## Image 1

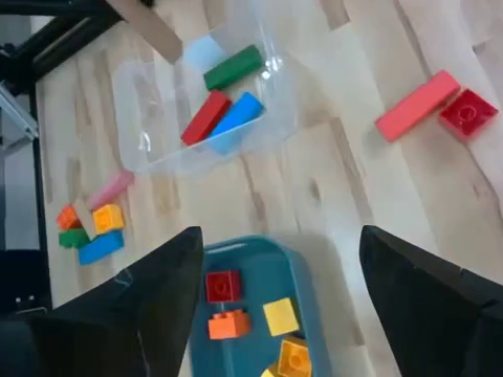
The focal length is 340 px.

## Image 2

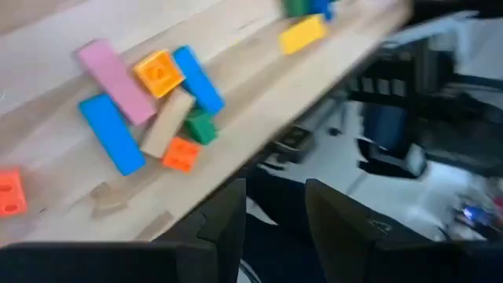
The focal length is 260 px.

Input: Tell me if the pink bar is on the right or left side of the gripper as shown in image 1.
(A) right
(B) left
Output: (A)
